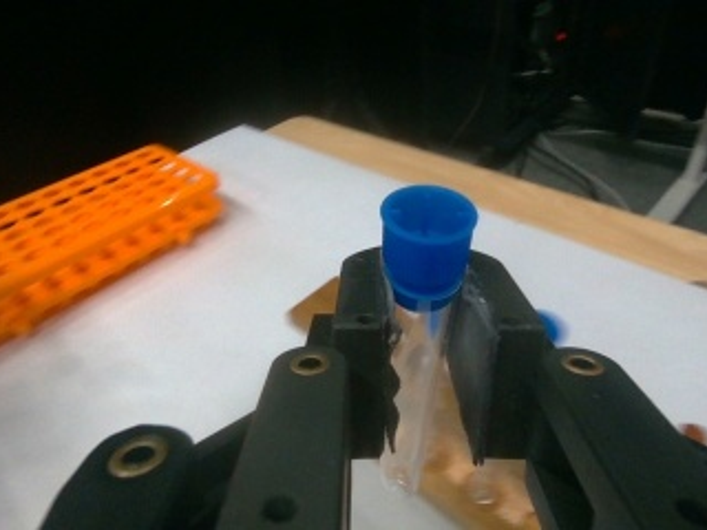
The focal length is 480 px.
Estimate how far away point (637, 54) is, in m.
1.44
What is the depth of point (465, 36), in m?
1.44
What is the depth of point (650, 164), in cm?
169.5
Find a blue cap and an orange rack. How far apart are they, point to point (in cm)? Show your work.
Blue cap: at (427, 215), depth ≈ 7.0 cm
Orange rack: at (27, 255), depth ≈ 35.3 cm
Offset across the image ≈ 26.2 cm
Depth offset = 35.3 - 7.0 = 28.3 cm
Straight-line distance = √(offset across the image² + depth offset²) = √(26.2² + 28.3²) = 38.6 cm
